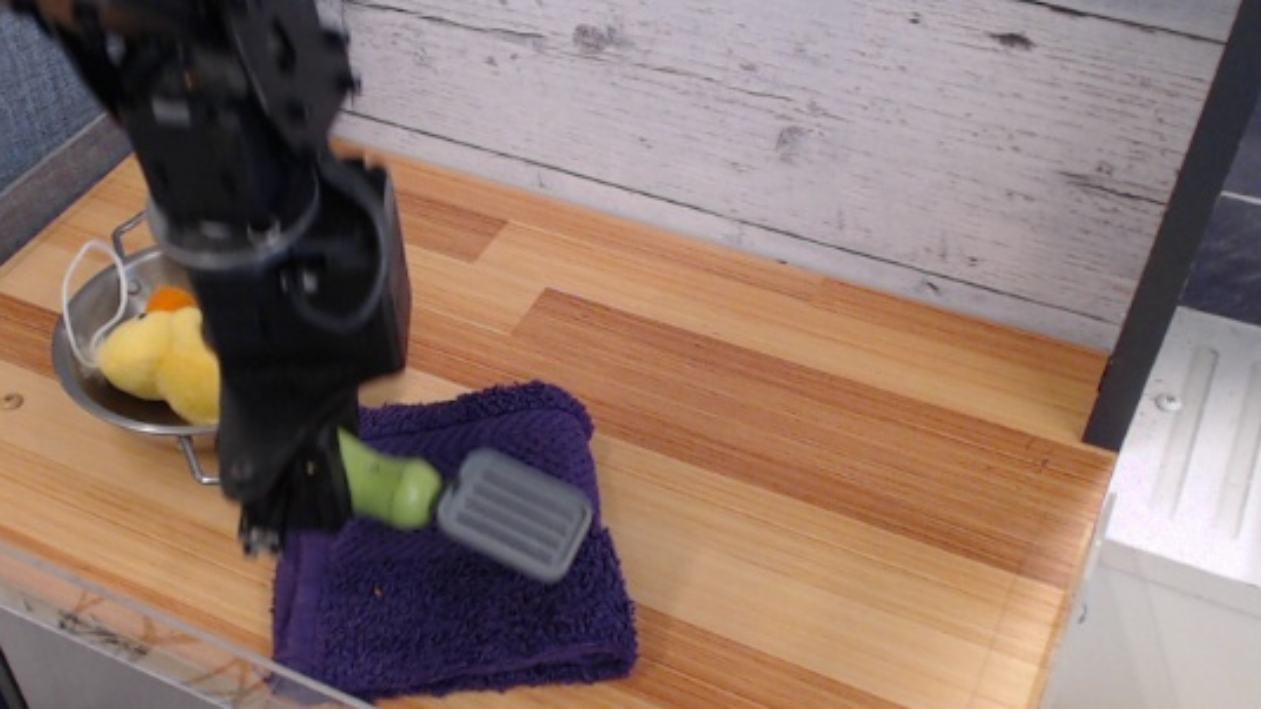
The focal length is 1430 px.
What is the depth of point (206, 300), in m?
0.34
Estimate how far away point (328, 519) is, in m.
0.39
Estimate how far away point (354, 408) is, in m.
0.41
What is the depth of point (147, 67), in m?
0.30
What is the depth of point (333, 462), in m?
0.37
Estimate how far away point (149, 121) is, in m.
0.30
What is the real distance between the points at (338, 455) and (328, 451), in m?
0.01
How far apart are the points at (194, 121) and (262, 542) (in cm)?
10.8
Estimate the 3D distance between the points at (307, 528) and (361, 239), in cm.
10.7
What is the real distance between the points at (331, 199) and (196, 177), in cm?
3.2
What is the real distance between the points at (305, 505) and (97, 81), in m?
0.13
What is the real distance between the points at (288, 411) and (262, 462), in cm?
1.6
